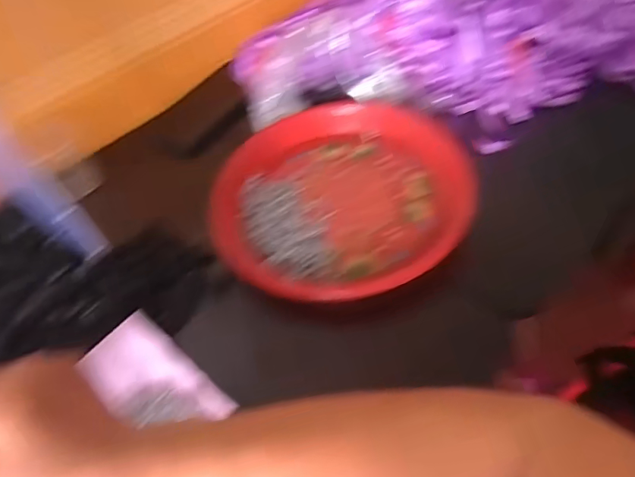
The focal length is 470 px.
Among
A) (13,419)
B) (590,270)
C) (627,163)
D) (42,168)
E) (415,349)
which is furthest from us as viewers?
(590,270)

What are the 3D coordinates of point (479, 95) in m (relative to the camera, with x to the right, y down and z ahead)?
(0.185, -0.163, 0.524)

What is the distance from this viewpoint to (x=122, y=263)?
1.432 feet

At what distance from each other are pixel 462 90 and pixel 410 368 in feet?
1.066

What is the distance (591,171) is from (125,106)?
3.165 ft

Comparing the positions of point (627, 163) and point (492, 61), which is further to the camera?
point (627, 163)

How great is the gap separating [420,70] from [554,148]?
0.695m

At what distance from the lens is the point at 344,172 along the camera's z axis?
1.610ft

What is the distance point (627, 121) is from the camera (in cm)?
93.8

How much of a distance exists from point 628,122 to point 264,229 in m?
0.886

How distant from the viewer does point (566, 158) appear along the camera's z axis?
3.464ft

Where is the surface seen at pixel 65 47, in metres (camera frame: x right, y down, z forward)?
(-0.293, -0.223, 0.572)

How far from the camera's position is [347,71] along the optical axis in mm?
524

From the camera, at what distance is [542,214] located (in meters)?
1.122

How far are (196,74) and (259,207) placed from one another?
0.830 ft

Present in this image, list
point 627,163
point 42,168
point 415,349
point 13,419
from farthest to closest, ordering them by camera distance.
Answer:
point 627,163 → point 42,168 → point 415,349 → point 13,419

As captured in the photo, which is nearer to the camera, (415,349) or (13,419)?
(13,419)

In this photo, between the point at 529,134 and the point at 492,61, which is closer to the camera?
the point at 492,61

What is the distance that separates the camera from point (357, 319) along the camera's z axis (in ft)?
1.310

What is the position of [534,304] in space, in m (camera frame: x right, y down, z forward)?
(0.552, 0.167, 1.159)

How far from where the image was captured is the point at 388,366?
38.8 centimetres

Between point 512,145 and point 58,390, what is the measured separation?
108.9 centimetres

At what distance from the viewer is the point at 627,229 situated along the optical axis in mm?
1014
